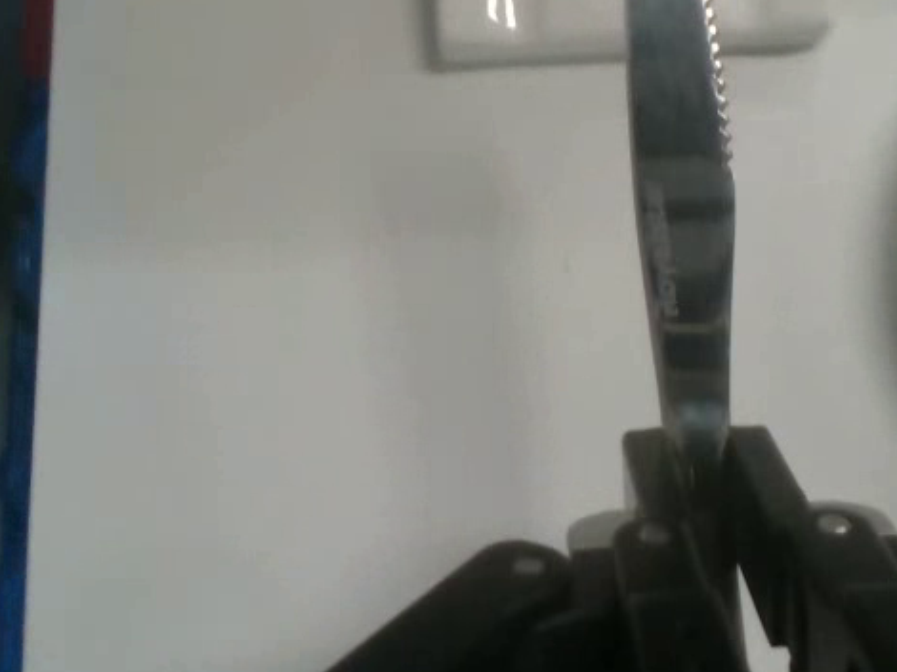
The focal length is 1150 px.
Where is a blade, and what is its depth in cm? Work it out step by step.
Location: (680, 140)
Opposite edges: (632, 158), (727, 150)
Apparent span = √((727 - 632)² + (158 - 150)²) = 95 px
Actual span ≈ 1.3 cm
Distance from the camera = focal length × actual span / apparent span = 1150 × 1.3 / 95 = 15.7 cm
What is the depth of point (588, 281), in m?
0.308
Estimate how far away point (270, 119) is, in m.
0.322
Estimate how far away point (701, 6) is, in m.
0.155
